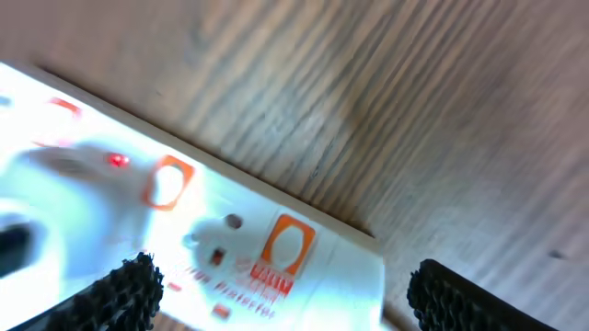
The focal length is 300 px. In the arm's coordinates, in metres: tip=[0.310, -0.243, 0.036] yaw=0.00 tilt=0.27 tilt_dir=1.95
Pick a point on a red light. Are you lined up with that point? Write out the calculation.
Red light: at (117, 159)
Spot straight below the gripper: (297, 241)
Offset right in the image ≈ -0.074 m
Offset up in the image ≈ 0.031 m
Image right, in the arm's axes = (cos(yaw), sin(yaw)) = (cos(0.00), sin(0.00)) = (1.000, 0.000)
Image up, in the arm's axes = (-sin(yaw), cos(yaw)) = (0.000, 1.000)
Move = offset right * image right + offset up * image up = -0.074 * (1.000, 0.000) + 0.031 * (0.000, 1.000) = (-0.074, 0.031) m
Goal = tip + move = (0.310, -0.243) + (-0.074, 0.031) = (0.236, -0.212) m
Length of the move = sqrt((-0.074)^2 + 0.031^2) = 0.080 m
Lined up (within 0.02 m)? 0.080 >= 0.02, so no
